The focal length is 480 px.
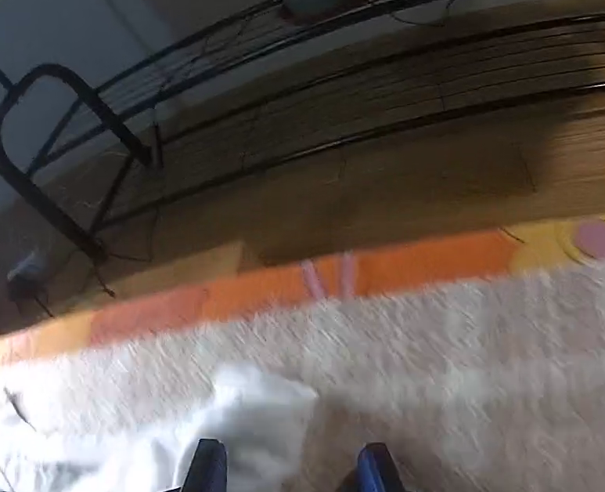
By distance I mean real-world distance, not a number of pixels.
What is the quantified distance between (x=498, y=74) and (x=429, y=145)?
0.668 ft

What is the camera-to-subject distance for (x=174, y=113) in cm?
120.2

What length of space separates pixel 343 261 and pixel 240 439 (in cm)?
7.6

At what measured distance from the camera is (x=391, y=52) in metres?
0.922

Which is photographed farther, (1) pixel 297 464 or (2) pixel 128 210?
(2) pixel 128 210

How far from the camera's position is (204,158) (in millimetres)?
992

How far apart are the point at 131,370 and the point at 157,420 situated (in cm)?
3.6

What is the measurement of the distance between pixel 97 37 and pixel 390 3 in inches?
33.55

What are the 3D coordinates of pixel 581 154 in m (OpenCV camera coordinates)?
(0.389, -0.142, 0.591)

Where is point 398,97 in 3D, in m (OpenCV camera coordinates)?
(0.170, -0.267, 0.822)

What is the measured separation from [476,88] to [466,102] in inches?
1.62

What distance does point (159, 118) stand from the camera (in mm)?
1213

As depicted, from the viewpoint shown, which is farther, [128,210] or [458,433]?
[128,210]

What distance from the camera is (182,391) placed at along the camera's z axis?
0.566 feet

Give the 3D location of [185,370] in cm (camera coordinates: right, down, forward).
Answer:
(-4.6, 4.8, 18.0)

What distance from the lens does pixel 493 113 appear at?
0.709m

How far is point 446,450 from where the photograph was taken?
116mm

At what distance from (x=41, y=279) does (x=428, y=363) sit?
110.6 centimetres

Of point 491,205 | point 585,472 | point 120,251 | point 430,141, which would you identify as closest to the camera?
point 585,472

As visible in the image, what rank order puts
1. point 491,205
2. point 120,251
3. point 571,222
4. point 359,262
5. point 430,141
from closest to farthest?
point 571,222
point 359,262
point 491,205
point 430,141
point 120,251

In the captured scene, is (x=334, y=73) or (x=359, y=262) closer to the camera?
(x=359, y=262)

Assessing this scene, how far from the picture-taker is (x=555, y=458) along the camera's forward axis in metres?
0.101

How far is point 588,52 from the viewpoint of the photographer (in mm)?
704
